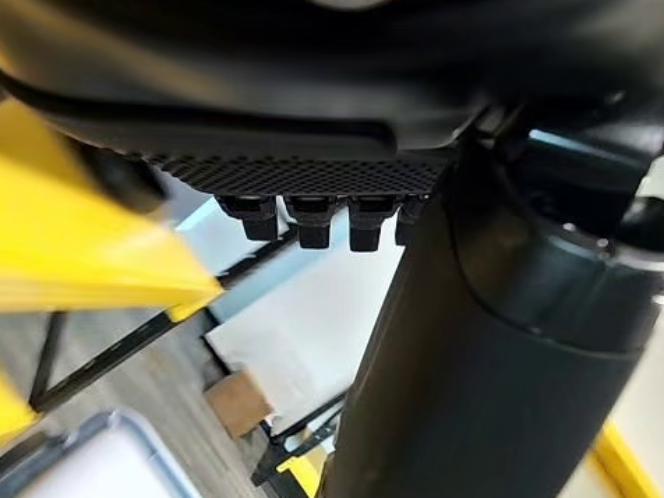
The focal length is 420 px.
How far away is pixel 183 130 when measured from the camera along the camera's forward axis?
6.3 cm

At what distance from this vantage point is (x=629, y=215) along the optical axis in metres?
0.060

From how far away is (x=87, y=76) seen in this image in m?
0.057

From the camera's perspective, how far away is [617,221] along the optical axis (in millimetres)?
58

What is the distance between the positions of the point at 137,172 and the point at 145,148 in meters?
0.565

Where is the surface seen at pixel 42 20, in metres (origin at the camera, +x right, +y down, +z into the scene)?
(-0.033, -0.026, 0.052)

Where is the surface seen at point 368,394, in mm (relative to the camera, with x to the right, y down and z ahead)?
(7, 27, 77)

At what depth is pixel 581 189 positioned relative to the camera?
0.184ft

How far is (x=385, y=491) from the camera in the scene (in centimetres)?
7.5

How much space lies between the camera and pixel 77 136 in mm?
65

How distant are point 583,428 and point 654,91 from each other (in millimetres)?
49

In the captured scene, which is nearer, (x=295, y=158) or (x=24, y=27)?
(x=24, y=27)

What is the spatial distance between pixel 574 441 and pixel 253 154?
0.070 metres

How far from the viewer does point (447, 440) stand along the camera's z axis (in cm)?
6.9

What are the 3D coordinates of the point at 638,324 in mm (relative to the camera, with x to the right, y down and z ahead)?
(43, 11, 58)

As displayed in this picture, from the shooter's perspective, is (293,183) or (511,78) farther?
(293,183)

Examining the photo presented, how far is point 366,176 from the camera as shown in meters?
0.088

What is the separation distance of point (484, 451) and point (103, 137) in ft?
0.252

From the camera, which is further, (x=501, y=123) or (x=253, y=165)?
(x=253, y=165)

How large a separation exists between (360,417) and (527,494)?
3.1 centimetres
